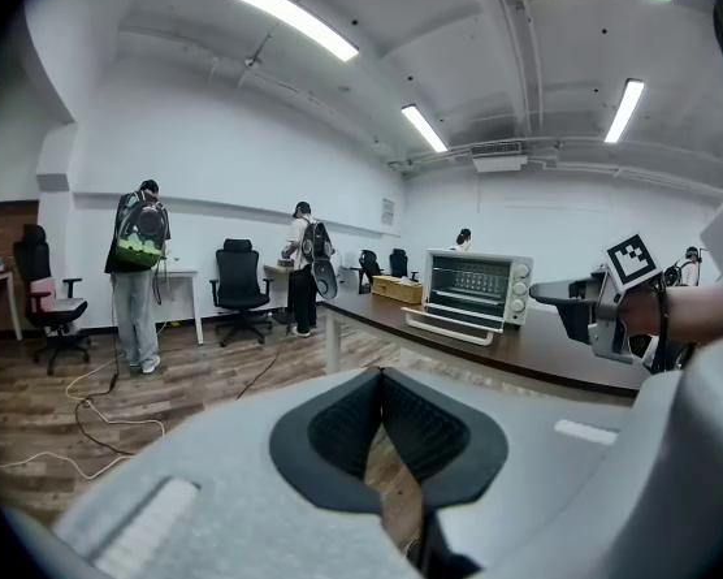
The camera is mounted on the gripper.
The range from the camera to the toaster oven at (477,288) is 0.87 metres.
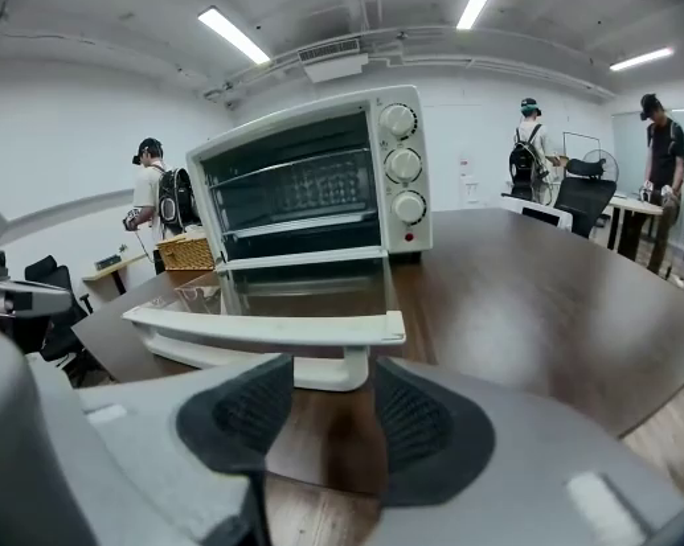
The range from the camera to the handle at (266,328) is 0.14 metres.
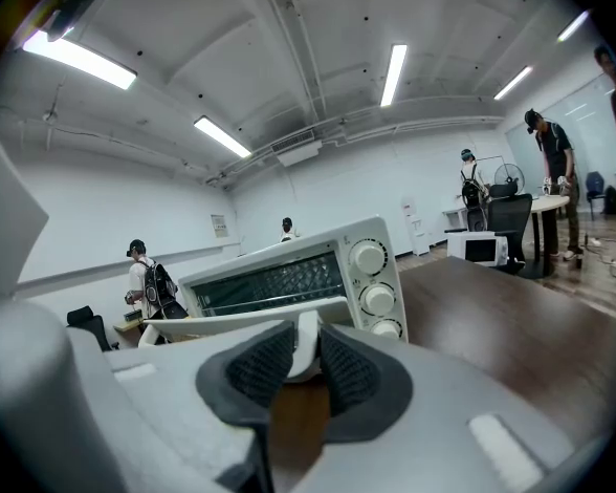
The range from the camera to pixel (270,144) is 2.70 metres.
